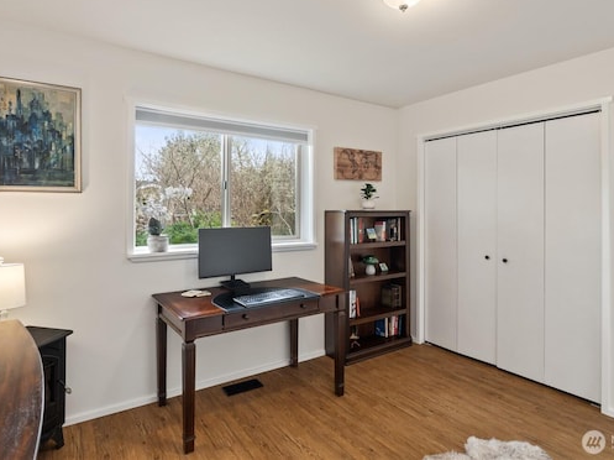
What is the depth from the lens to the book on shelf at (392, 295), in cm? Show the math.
Edge pixels: (391, 283), (391, 308)
Real size across the line of sight ≈ 25.3 cm
Size in pixels = 308 - 283 = 25 px
Focal length ≈ 380 px
Distance = focal length * real size / size in pixels = 380 * 25.3 / 25 = 384.6 cm
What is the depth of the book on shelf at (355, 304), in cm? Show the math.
Edge pixels: (353, 289), (354, 318)
Real size across the line of sight ≈ 27.1 cm
Size in pixels = sqrt((354 - 353)^2 + (318 - 289)^2) = 29 px
Distance = focal length * real size / size in pixels = 380 * 27.1 / 29 = 355.1 cm
